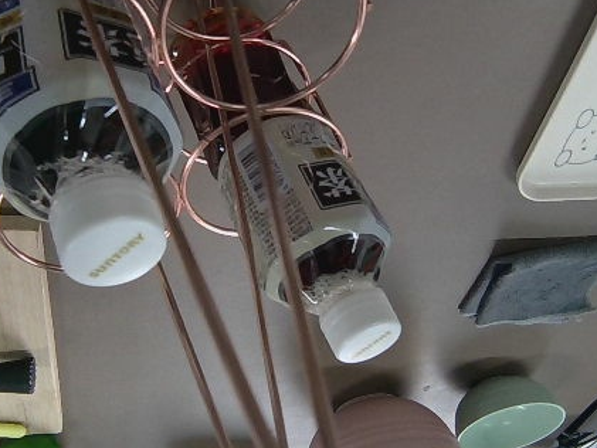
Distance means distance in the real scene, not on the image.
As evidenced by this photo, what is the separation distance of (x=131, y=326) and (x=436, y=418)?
0.381m

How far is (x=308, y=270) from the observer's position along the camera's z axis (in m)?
0.297

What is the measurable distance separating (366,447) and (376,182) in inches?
13.25

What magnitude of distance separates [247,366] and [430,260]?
22.9 centimetres

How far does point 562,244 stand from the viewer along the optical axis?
0.637 m

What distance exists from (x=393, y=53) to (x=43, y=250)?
30.0 cm

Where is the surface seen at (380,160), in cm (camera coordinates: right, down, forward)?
(6.4, -4.9, 51.2)

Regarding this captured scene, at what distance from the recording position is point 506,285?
0.653 m

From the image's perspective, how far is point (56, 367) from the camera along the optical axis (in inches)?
24.58

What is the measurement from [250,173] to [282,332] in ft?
1.217

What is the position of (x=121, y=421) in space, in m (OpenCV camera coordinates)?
(-0.201, 0.224, 0.747)

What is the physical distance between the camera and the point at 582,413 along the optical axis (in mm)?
1079

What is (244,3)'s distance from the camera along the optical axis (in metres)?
0.390

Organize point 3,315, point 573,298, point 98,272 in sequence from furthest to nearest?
point 573,298 → point 3,315 → point 98,272

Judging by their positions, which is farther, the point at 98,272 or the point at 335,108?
the point at 335,108

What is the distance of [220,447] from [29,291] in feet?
1.337

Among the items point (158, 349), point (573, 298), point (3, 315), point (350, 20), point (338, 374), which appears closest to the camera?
point (350, 20)

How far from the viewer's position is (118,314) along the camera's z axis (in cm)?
59.5

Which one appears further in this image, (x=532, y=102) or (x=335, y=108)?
(x=532, y=102)

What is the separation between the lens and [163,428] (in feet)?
2.554

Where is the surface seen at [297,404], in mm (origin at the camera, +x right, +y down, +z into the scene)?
(-2, 215, 792)

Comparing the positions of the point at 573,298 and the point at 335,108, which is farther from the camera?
the point at 573,298

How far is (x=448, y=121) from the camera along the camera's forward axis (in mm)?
495
